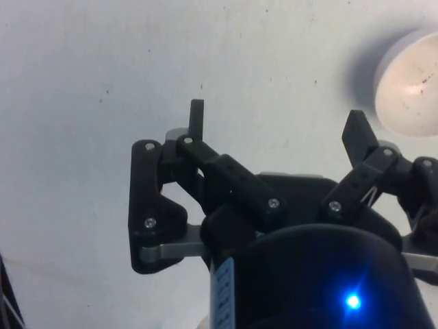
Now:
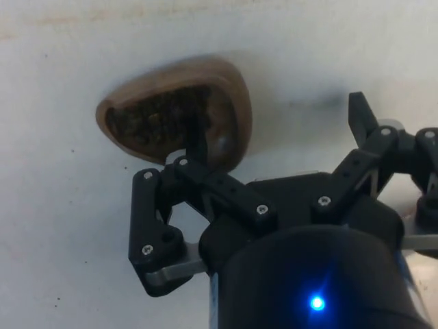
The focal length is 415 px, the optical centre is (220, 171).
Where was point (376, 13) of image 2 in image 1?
out of view
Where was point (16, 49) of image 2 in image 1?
out of view
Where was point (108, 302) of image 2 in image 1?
[151, 104]
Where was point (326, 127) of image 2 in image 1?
out of view
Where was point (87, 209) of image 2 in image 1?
out of view
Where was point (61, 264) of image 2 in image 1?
[126, 51]
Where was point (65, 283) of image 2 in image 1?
[121, 75]
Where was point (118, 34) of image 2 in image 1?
out of view
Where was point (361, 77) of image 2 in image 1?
out of view
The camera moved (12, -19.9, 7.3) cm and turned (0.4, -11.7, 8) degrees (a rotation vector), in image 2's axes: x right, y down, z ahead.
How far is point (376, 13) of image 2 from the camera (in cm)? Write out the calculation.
Match in image 1: out of view, so can't triangulate
Depth by eye ≈ 22.1 cm
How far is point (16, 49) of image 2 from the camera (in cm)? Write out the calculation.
Match in image 1: out of view, so can't triangulate
Depth by eye ≈ 24.9 cm
